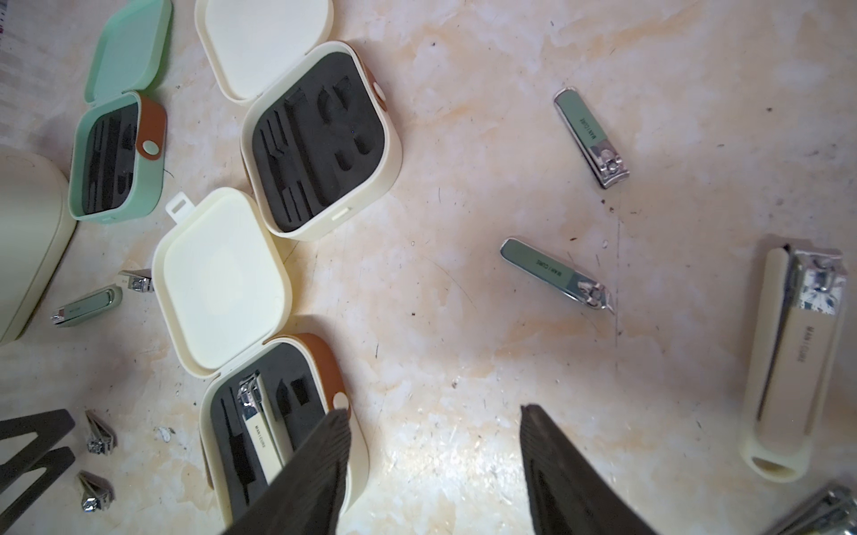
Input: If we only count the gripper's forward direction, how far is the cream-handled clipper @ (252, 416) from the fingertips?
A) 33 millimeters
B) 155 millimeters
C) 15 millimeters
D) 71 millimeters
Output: D)
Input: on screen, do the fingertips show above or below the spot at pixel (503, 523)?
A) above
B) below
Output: A)
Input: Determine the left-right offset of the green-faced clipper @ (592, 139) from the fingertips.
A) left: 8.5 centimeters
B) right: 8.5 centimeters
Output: B)
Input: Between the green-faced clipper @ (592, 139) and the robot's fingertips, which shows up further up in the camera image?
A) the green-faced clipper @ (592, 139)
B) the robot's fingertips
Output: A)
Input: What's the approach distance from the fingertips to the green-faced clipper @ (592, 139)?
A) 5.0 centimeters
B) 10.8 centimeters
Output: B)
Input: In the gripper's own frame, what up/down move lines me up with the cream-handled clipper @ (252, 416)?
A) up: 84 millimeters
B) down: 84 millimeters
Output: B)
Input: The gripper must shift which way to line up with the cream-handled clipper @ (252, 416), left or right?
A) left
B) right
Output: A)
